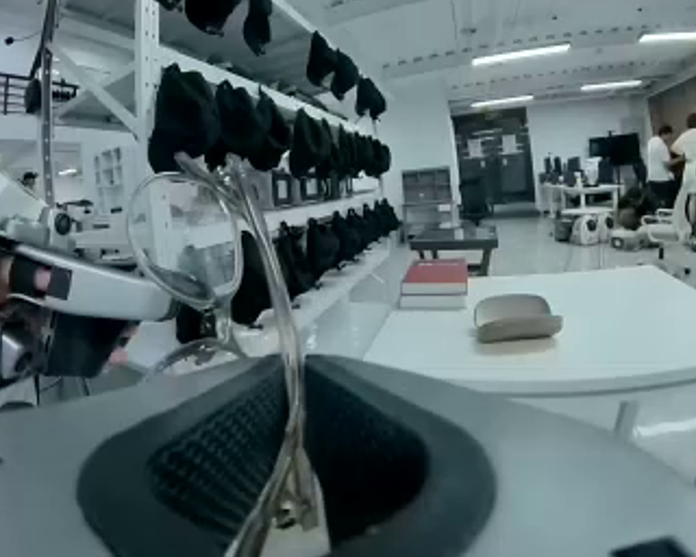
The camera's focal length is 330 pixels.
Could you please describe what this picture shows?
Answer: A gripper holds a pair of clear-framed glasses in a bright workshop-like room, with shelves of black items on the left, a white table on the right, and people in the background.
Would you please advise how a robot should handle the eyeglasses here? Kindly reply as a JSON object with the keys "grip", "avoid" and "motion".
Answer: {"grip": "hold the frame gently, with light force", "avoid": "pressing on or scratching the lenses and bending the temples", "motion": "move slowly and set them down without dropping them"}
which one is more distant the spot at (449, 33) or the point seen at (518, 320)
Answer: The spot at (449, 33)
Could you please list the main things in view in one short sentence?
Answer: There are clear-framed glasses, a gripper, shelves of black items, a white table, a red-topped stack that looks like books, a greyish-brown curved object, and some people.
